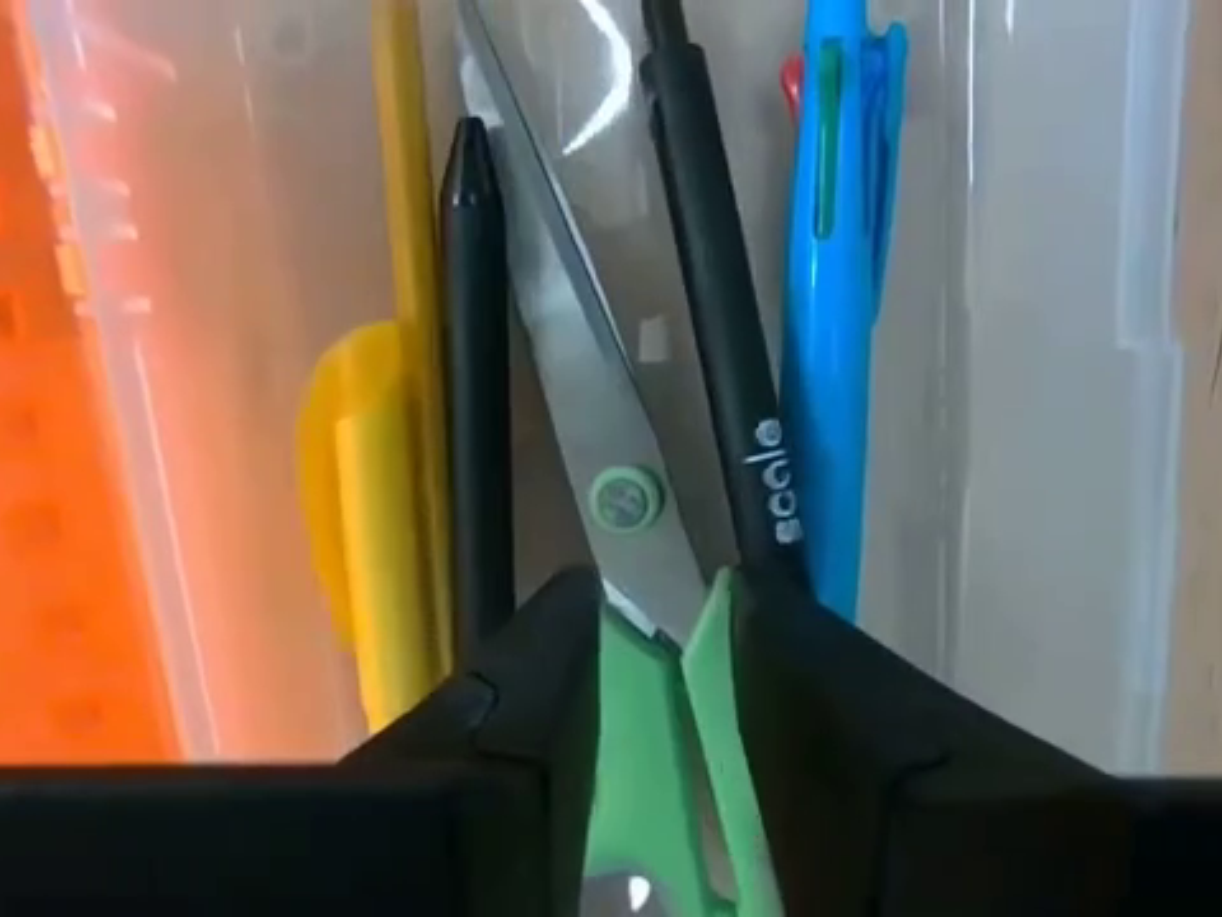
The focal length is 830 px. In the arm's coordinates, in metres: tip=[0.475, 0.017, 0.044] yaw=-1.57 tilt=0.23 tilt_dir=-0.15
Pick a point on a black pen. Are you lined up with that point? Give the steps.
Black pen: at (757, 467)
Going straight down, the gripper lands at: (665, 579)
Gap right in the image ≈ 0.012 m
Gap up in the image ≈ 0.018 m
Image right, in the arm's axes = (cos(yaw), sin(yaw)) = (cos(-1.57), sin(-1.57)) = (0.001, -1.000)
Image up, in the arm's axes = (-sin(yaw), cos(yaw)) = (1.000, 0.001)
Move = gap right × image right + gap up × image up = 0.012 × (0.001, -1.000) + 0.018 × (1.000, 0.001) = (0.018, -0.012) m
New position = tip + move = (0.475, 0.017) + (0.018, -0.012) = (0.493, 0.005) m
Length of the move = √(0.018² + (-0.012)²) = 0.022 m
Lined up (within 0.02 m)? 0.022 ≥ 0.02, so no
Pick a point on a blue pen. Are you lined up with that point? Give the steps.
Blue pen: at (846, 154)
Going straight down, the gripper lands at: (665, 579)
Gap right in the image ≈ 0.025 m
Gap up in the image ≈ 0.062 m
Image right, in the arm's axes = (cos(yaw), sin(yaw)) = (cos(-1.57), sin(-1.57)) = (0.001, -1.000)
Image up, in the arm's axes = (-sin(yaw), cos(yaw)) = (1.000, 0.001)
Move = gap right × image right + gap up × image up = 0.025 × (0.001, -1.000) + 0.062 × (1.000, 0.001) = (0.062, -0.025) m
New position = tip + move = (0.475, 0.017) + (0.062, -0.025) = (0.537, -0.008) m
Length of the move = √(0.062² + (-0.025)²) = 0.067 m
Lined up (within 0.02 m)? 0.067 ≥ 0.02, so no
